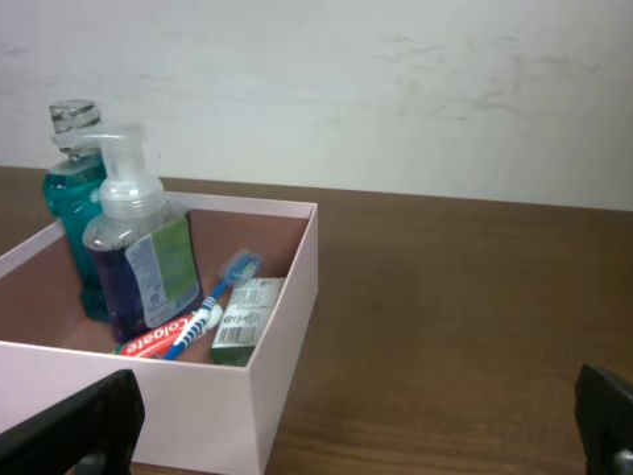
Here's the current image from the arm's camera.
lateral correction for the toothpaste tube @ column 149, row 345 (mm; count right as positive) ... -149
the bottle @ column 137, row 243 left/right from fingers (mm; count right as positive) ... -149
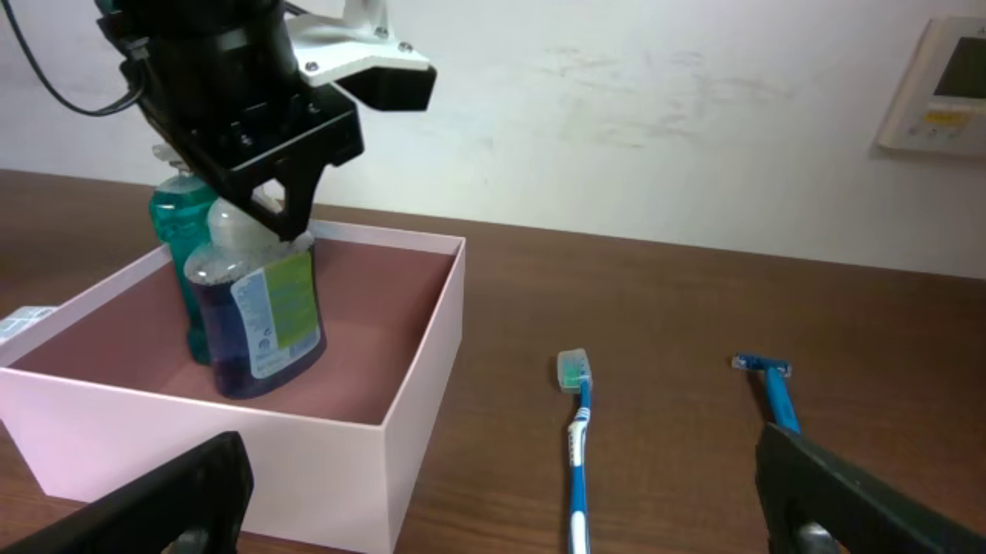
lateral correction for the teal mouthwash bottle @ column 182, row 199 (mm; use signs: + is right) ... -188
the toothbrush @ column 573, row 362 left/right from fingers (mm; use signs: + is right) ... +62
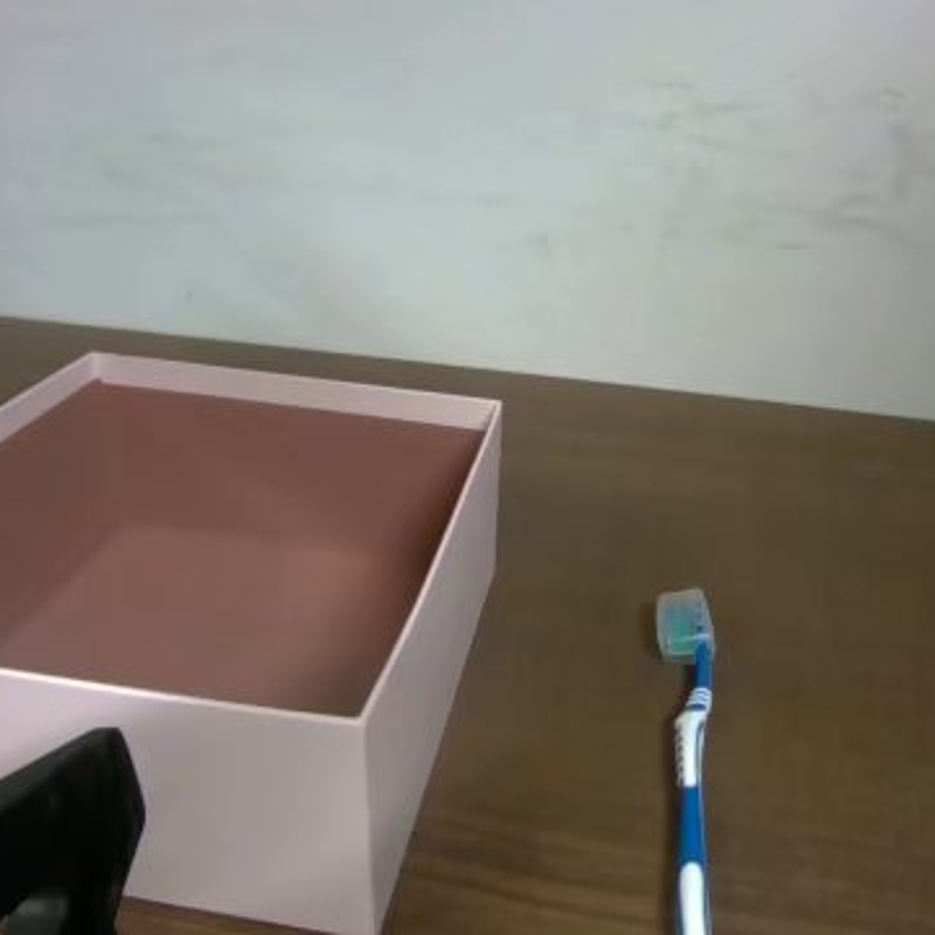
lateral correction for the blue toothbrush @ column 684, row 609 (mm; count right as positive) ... +62
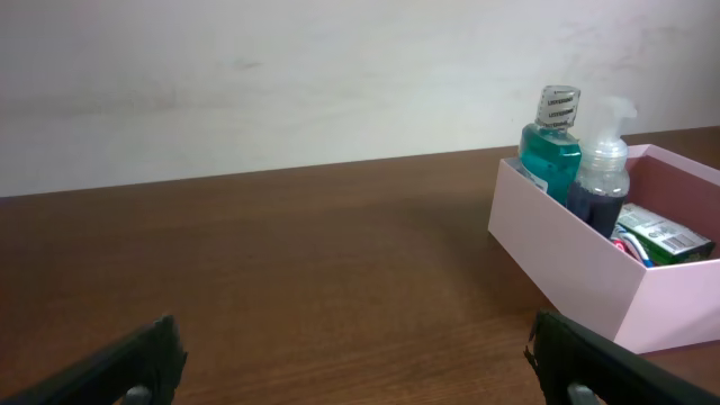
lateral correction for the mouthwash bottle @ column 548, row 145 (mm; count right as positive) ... +171
